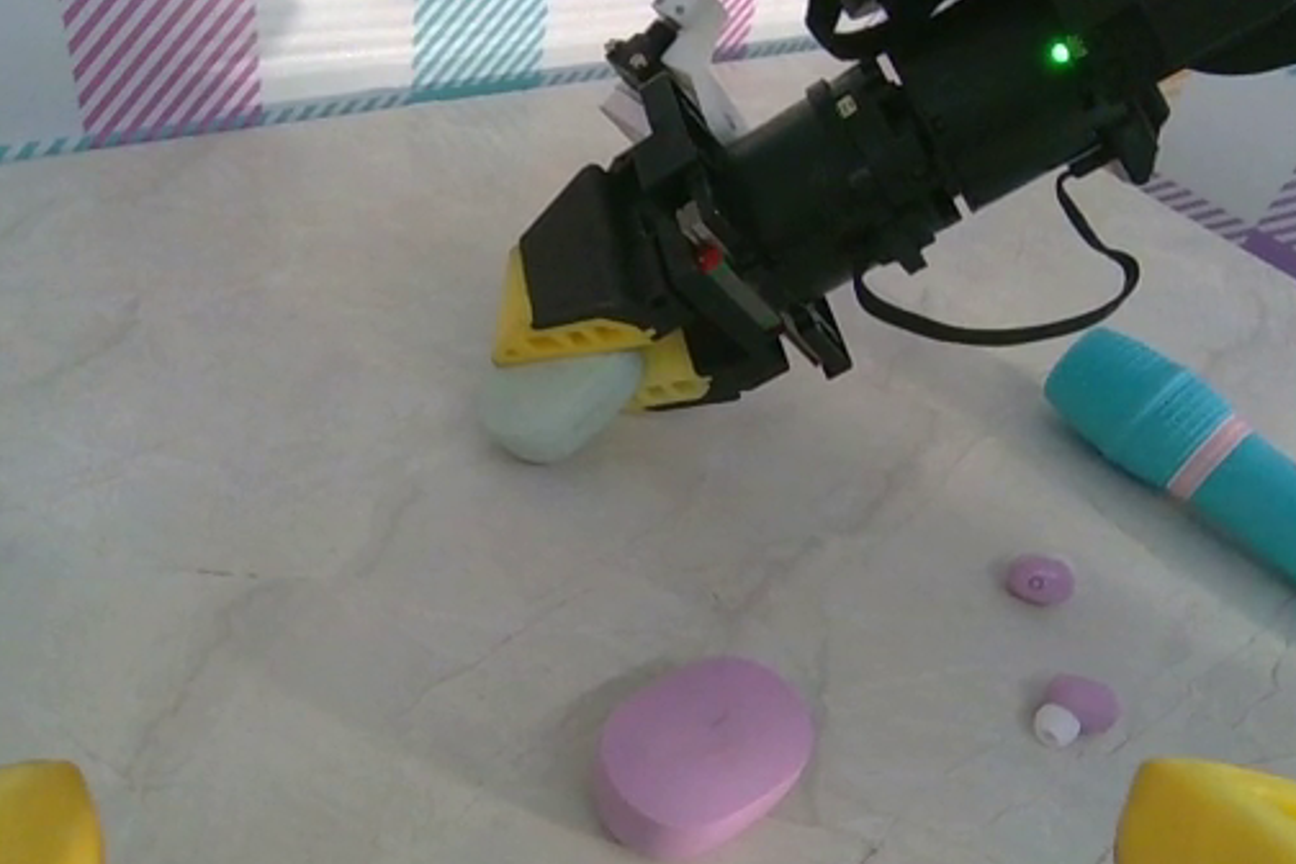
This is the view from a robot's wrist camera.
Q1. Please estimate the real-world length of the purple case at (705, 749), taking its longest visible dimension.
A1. 0.061 metres

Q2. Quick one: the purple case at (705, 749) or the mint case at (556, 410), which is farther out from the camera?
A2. the mint case

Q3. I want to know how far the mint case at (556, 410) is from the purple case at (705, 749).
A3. 0.128 metres

